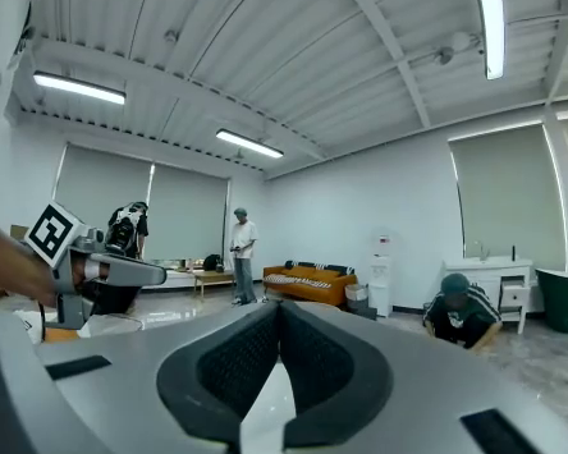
[request] I want the one farther from the camera, the point at [401, 132] or the point at [333, 178].
[reply] The farther one is the point at [333, 178].
[request] So is the point at [374, 305] further from the camera than 3.7 feet, would you say?
[reply] Yes.
[request] depth from camera for the point at [433, 281]
[reply] The camera is 7.7 feet from the point at [433, 281].
[request] Checking: how far is the point at [154, 299] from my camera right now?
[reply] The camera is 9.2 feet from the point at [154, 299].
